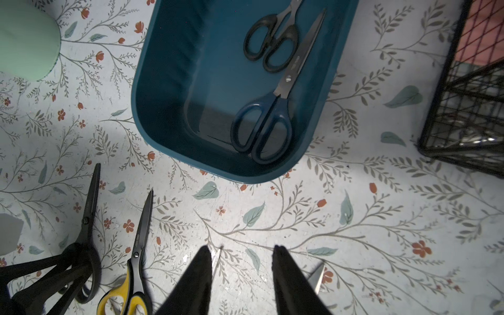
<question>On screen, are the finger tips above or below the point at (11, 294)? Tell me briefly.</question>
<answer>In the 2D image, the finger tips are above the point at (11, 294).</answer>
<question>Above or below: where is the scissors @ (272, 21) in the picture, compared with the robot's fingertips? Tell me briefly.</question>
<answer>In the picture, the scissors @ (272, 21) is above the robot's fingertips.</answer>
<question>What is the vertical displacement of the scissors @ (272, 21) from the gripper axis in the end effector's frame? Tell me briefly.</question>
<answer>Just 12.4 centimetres up.</answer>
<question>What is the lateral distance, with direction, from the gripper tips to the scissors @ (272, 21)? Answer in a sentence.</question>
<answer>That's 2.8 centimetres right.</answer>
